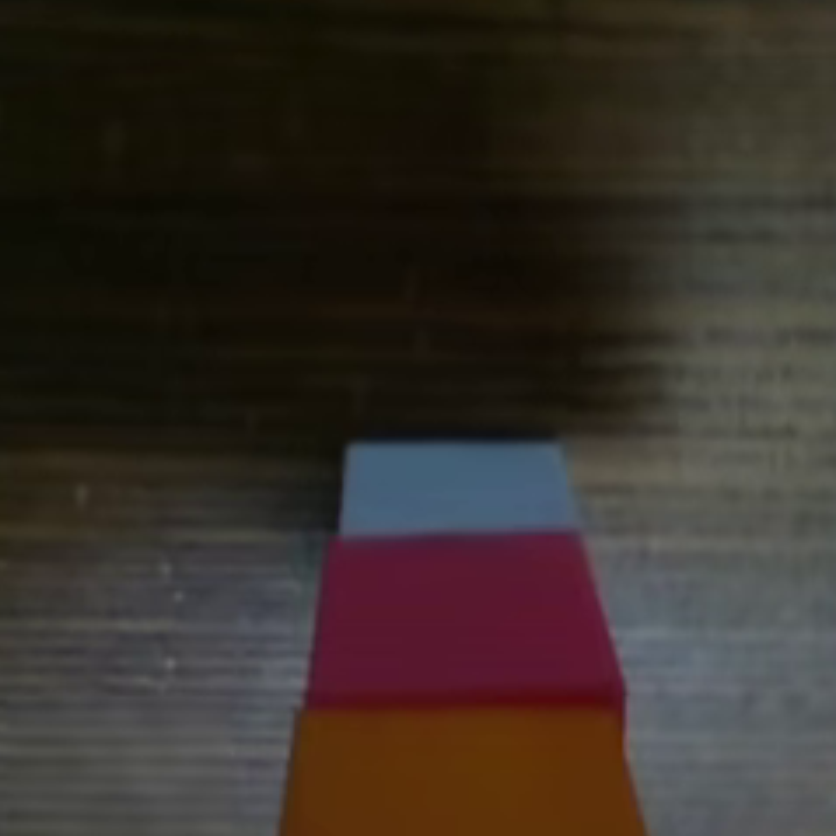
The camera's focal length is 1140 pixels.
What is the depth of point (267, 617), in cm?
14.7
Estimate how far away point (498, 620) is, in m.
0.101
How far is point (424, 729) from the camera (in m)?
0.088
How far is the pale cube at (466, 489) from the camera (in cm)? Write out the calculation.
Physical span ~ 2.5 cm
Endpoints: (344, 489), (568, 489)
Span in the image = 568 - 344 = 224 px
Distance from the camera = focal length * physical span / span in the image = 1140 * 2.5 / 224 = 12.7 cm
